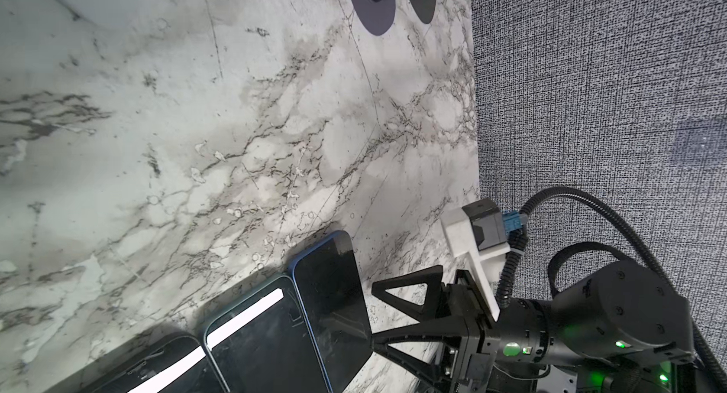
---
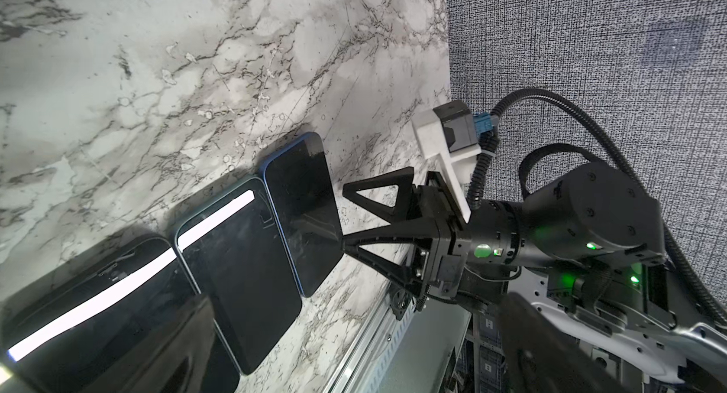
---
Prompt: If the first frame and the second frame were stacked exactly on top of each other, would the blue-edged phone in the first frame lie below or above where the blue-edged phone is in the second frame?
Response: below

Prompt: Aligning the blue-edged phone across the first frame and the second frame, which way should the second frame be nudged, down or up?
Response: down

